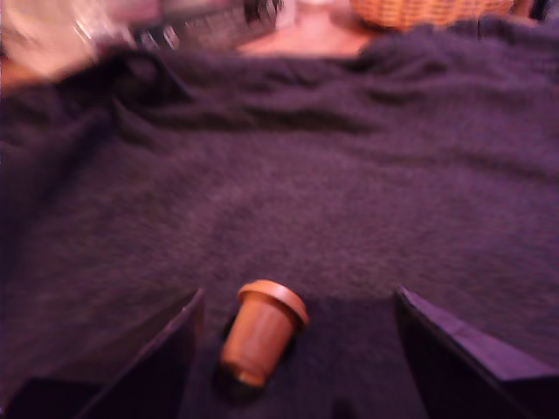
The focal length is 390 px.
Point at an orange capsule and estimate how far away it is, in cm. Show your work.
Position in the image: (263, 330)
Endpoints: (228, 370), (287, 288)
Size in pixels = sqrt((287 - 228)**2 + (370 - 288)**2) = 101 px
True size ~ 3.7 cm
Depth = focal length * true size / size in pixels = 390 * 3.7 / 101 = 14.3 cm
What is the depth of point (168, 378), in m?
0.099
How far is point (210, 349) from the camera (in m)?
0.159
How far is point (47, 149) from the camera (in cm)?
22.6
